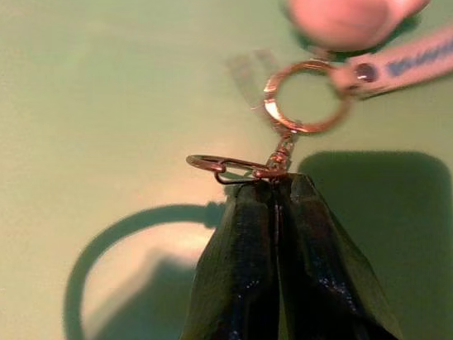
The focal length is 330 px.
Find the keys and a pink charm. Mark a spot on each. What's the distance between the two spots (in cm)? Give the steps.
Keys: pixel (306, 98), depth ≈ 11.9 cm
Pink charm: pixel (347, 2), depth ≈ 11.5 cm
Gap in the image plane ≈ 3.6 cm
Depth gap = 11.9 - 11.5 = 0.4 cm
Straight-line distance = sqrt(gap in the image plane^2 + depth gap^2) = sqrt(3.6^2 + 0.4^2) = 3.6 cm
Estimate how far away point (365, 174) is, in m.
0.113
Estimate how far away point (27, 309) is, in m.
0.103
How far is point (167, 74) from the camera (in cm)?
12.2
